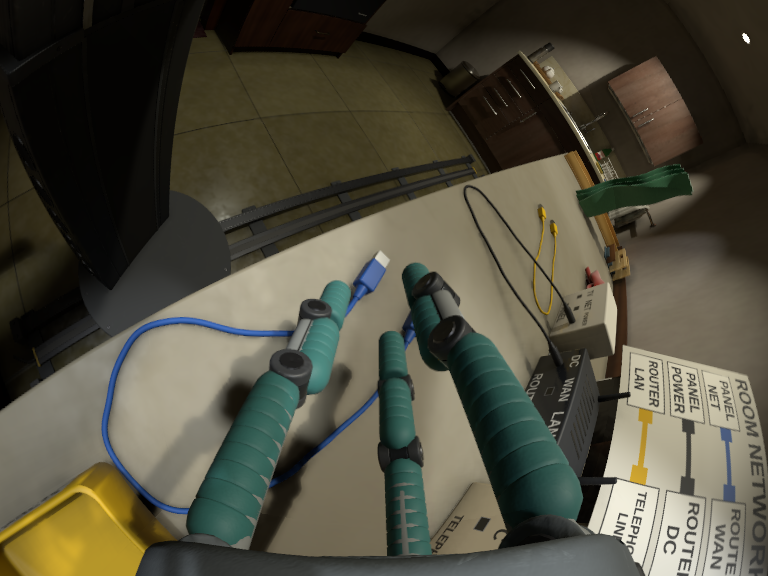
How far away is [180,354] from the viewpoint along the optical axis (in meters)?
0.144

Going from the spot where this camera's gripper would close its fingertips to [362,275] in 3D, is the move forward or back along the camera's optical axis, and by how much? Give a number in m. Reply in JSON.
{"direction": "forward", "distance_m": 0.058}

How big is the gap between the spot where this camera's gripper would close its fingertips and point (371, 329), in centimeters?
6.7

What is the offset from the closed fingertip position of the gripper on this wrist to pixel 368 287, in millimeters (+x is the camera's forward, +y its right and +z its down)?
(58, -10, -15)

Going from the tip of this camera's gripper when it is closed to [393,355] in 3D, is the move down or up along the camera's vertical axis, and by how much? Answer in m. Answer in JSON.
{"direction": "down", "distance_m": 0.022}

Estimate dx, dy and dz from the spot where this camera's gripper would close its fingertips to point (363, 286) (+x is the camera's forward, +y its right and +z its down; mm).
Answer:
(58, -14, -16)

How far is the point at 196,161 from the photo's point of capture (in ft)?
3.156

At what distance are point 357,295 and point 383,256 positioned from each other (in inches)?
1.74

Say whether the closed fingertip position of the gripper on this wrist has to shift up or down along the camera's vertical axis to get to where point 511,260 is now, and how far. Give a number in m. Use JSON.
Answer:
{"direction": "up", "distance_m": 0.054}

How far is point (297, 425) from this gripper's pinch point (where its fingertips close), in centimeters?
9.2

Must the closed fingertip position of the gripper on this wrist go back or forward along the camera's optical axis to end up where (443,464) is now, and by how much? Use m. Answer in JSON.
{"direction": "forward", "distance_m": 0.068}

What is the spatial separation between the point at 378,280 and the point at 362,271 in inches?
0.56

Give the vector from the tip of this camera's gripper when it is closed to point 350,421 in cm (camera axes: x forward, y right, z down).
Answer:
(2.7, -2.2, 7.7)

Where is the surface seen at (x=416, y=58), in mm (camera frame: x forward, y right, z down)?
(2513, 341, -2405)

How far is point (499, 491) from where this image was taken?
4.4 cm

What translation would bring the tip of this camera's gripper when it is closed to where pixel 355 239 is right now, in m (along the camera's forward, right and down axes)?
(0.080, -0.022, -0.055)

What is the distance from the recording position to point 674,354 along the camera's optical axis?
0.499 m

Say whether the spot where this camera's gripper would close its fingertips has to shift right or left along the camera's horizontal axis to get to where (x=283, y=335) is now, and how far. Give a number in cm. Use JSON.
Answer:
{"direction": "left", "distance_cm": 6.3}

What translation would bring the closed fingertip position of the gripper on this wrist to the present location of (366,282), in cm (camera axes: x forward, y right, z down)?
(5.8, -1.2, -1.9)

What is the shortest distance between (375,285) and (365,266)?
0.061ft
